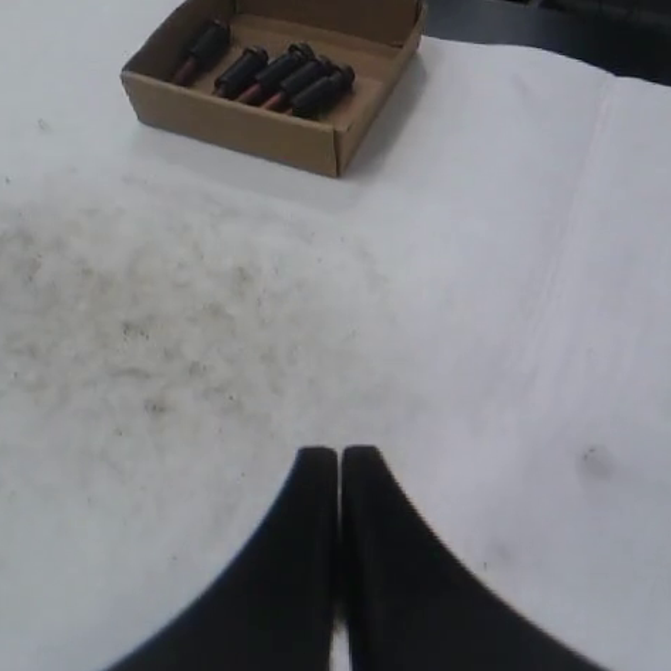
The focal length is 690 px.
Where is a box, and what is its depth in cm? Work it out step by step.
Pixel: (370, 33)
Opposite edges: (160, 27), (389, 92)
Size in pixels = √((389 - 160)² + (92 - 27)²) = 238 px
Physical size ≈ 16.6 cm
Distance from the camera = focal length · physical size / size in pixels = 690 · 16.6 / 238 = 48.1 cm
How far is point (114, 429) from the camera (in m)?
0.343
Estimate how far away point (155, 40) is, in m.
0.473
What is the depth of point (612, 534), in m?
0.306
